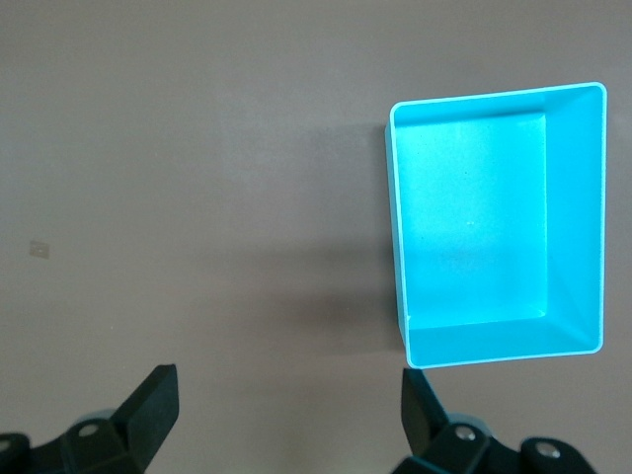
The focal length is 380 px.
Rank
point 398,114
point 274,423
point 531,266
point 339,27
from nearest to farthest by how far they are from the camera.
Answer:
point 398,114, point 339,27, point 531,266, point 274,423

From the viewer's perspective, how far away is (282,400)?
1.914ft

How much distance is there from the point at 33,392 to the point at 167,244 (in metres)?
0.32

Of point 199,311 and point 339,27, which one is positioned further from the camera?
point 199,311

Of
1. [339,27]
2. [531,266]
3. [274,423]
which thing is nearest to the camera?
[339,27]

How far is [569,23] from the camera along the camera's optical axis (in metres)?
0.50

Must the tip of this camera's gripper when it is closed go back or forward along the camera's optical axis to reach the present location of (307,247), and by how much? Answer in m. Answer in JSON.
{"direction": "forward", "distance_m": 0.386}

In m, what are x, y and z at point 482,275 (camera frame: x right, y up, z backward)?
(0.238, -0.053, -0.552)

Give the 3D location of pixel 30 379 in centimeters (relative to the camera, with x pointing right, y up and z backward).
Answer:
(-44.3, -21.7, -58.2)

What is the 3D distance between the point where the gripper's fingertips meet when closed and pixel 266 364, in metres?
0.44

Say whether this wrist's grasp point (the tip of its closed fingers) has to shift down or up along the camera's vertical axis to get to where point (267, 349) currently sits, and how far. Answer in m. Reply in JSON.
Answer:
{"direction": "down", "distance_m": 0.106}

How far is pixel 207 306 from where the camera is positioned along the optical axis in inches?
22.20

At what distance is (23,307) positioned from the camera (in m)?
0.56

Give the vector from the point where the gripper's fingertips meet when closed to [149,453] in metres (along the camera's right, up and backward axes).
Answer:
(-0.044, -0.010, 0.041)

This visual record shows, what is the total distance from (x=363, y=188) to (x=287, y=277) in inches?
6.64

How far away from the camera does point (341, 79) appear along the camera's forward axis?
0.52 metres

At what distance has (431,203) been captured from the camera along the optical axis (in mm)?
539

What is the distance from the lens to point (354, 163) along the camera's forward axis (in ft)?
1.75

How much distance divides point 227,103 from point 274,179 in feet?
0.40

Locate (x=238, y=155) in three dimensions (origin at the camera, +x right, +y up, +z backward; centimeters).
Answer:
(-11.2, 11.6, -53.3)

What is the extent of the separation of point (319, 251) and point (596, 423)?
50.2 centimetres

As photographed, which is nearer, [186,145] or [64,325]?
[186,145]

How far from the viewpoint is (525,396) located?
577mm

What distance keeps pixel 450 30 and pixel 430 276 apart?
33.6 cm

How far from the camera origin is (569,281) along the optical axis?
0.51 meters

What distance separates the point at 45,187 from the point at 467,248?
2.000ft

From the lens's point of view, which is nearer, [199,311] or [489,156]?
[489,156]
